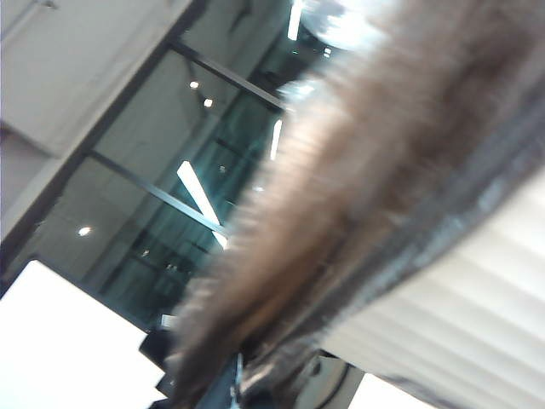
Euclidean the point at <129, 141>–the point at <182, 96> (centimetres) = 66
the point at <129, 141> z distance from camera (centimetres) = 317
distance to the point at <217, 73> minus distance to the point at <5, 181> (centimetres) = 59
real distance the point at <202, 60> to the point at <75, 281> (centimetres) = 262
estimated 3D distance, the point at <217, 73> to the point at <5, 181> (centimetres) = 177
